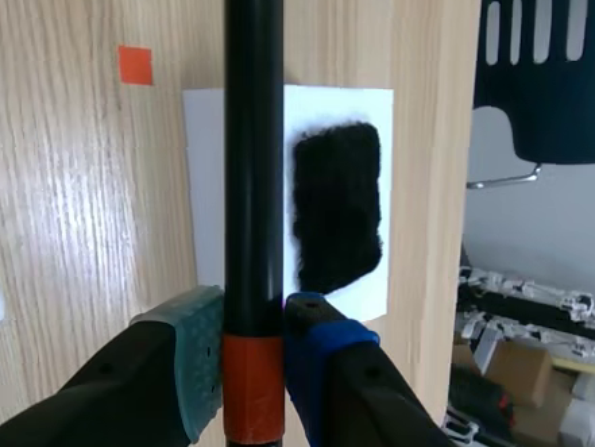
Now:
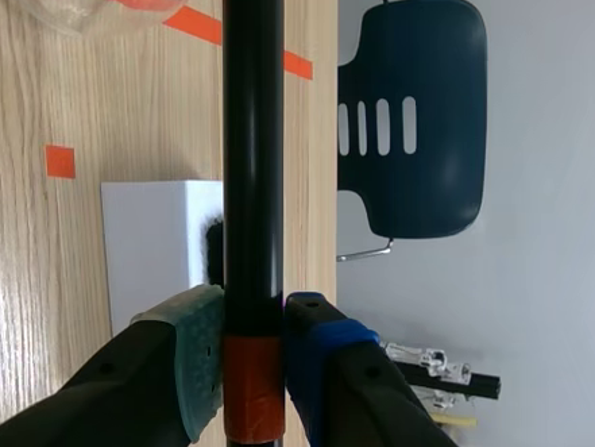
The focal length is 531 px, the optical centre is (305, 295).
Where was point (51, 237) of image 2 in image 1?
[127, 152]
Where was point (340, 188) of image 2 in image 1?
[480, 104]
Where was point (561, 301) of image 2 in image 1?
out of view
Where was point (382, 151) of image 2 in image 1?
[538, 59]
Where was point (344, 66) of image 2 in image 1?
out of view
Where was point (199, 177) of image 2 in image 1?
[299, 82]
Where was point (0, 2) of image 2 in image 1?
out of view
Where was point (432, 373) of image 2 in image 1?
[574, 318]
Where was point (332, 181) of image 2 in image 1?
[468, 92]
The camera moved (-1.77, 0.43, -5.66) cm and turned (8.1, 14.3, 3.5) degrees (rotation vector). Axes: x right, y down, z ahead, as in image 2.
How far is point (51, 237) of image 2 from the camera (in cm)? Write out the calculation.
Match in image 1: (127, 152)
Lens distortion: small
Corrected for the turn = (127, 152) rotated by (-8.1, -14.3, -3.5) degrees = (-37, 234)
Parallax in x = -37 − 51 = -88 px
Pixels from centre = -37 − 305 = -342 px
Depth = (focal length × move right − pixels from centre × move ahead) ÷ parallax = (531 × (-1.77) − (-342) × (-5.66)) ÷ (-88) = (-939.87 − 1935.72) ÷ (-88) = -2875.59 ÷ (-88) = 32.7 cm
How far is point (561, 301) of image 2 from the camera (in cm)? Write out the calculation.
Match in image 1: out of view, so can't triangulate
Depth by eye ≈ 178.5 cm
